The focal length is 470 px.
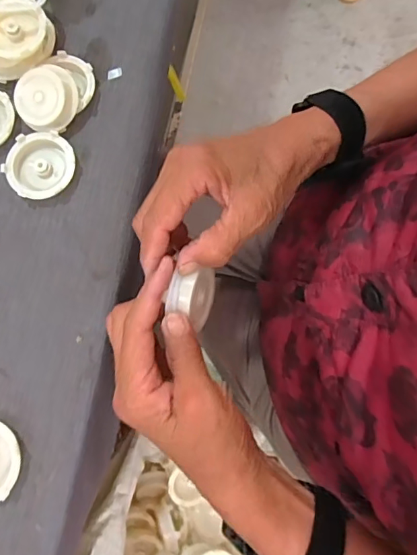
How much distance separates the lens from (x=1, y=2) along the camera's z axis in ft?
1.150

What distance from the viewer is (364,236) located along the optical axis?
0.977ft

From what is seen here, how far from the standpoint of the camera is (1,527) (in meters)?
0.375

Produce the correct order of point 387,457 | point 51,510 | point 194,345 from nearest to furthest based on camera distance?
point 387,457 → point 194,345 → point 51,510

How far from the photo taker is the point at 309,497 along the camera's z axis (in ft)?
1.108

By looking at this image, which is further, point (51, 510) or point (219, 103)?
point (219, 103)

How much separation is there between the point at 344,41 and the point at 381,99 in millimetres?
1009

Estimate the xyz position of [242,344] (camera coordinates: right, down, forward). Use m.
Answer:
(0.034, 0.064, 0.517)

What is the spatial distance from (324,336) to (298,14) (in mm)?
1106

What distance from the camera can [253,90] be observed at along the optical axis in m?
1.155

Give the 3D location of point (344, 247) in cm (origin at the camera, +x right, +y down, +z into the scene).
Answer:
(8.4, -2.2, 30.4)

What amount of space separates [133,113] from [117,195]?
7.7 cm

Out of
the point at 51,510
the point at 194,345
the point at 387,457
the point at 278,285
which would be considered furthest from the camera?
the point at 278,285

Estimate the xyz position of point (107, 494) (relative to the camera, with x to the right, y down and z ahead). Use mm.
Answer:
(-109, 220, 541)

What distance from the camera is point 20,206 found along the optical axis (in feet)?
1.275

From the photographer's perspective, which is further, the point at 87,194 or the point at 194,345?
the point at 87,194

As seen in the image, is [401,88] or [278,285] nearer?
[401,88]

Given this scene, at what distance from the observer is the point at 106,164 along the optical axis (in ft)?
1.274

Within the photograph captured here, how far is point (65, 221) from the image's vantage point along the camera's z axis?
38.8 cm

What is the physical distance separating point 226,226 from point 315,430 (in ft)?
0.643

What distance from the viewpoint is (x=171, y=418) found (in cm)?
29.5

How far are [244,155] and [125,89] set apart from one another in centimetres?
16.6

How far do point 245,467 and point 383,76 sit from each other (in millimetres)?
272
